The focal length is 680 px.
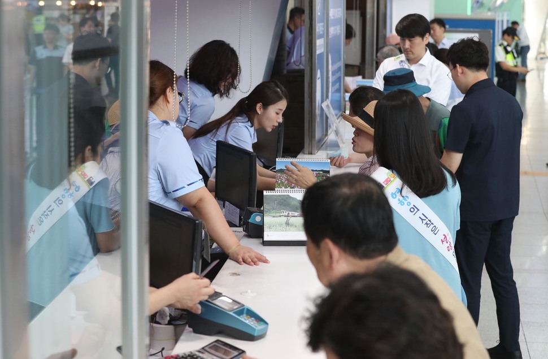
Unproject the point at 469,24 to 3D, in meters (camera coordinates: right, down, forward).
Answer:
(3.83, -3.04, 13.41)

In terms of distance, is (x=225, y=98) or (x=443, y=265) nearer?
(x=443, y=265)

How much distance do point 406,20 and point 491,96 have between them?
82.5 inches

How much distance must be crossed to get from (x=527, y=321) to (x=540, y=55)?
29.0 meters

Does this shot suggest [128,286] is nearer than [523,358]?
Yes

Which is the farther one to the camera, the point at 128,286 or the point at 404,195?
the point at 404,195

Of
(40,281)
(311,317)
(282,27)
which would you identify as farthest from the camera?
(282,27)

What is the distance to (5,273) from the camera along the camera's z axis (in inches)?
41.0

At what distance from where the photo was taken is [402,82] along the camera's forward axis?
3809 mm

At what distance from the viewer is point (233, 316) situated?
200 cm

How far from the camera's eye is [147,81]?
50.5 inches

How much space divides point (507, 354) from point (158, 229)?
6.66 ft

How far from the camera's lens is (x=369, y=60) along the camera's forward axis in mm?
10688

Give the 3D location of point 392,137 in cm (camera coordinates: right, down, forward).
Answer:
(41, -15, 238)

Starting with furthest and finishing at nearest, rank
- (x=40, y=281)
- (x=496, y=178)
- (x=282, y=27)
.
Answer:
(x=282, y=27), (x=496, y=178), (x=40, y=281)

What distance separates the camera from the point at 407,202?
2336 mm

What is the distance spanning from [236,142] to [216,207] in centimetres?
109

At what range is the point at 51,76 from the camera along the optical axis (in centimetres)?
113

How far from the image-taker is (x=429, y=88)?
12.1 feet

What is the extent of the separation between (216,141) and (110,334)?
2.18 meters

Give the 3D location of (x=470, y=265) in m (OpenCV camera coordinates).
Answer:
(0.93, 0.41, 3.24)

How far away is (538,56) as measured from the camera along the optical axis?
30.1 meters

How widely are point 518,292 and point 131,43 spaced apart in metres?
3.72
